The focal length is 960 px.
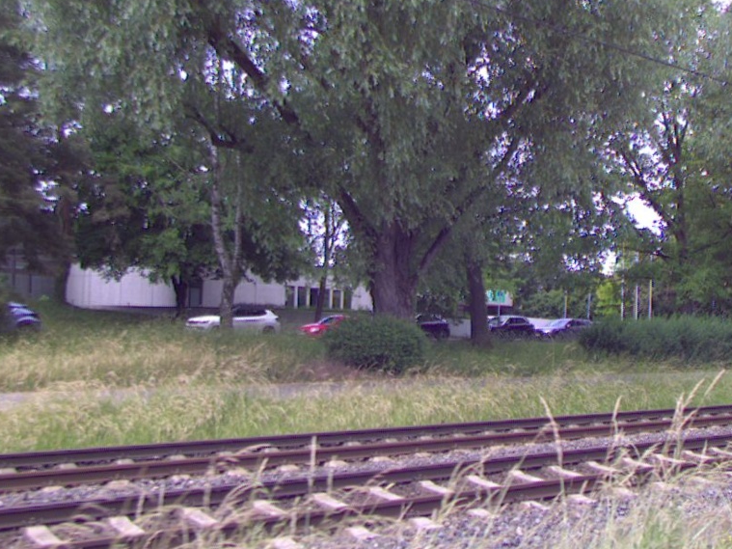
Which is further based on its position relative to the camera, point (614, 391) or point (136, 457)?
point (614, 391)

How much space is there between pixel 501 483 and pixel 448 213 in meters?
15.5

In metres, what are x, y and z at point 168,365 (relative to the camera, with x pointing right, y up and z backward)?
(-4.33, -1.95, -21.58)

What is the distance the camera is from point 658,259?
1738 inches

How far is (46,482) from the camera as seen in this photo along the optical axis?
9.49 m

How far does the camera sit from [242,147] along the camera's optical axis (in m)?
26.1

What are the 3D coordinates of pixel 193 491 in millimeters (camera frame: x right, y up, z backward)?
(-1503, -1842, -8514)

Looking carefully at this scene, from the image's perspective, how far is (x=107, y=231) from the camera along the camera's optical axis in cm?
4729

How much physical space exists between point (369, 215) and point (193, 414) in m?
12.8

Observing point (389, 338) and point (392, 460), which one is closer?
point (392, 460)

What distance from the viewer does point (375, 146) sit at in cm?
2362

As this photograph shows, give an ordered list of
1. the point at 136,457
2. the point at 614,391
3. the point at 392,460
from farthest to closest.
1. the point at 614,391
2. the point at 136,457
3. the point at 392,460

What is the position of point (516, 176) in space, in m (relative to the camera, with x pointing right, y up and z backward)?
(3.91, 2.43, -24.55)

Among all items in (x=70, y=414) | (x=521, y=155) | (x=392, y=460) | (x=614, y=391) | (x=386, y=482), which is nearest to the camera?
(x=386, y=482)

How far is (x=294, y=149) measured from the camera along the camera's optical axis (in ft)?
77.3

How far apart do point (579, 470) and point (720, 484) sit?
167 cm

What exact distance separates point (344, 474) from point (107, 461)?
8.32 feet

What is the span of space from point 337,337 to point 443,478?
47.8 ft

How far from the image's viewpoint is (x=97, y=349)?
21.2 metres

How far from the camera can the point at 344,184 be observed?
24947 mm

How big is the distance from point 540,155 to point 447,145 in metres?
2.64

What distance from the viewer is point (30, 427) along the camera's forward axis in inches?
554

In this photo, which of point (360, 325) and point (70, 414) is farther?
point (360, 325)
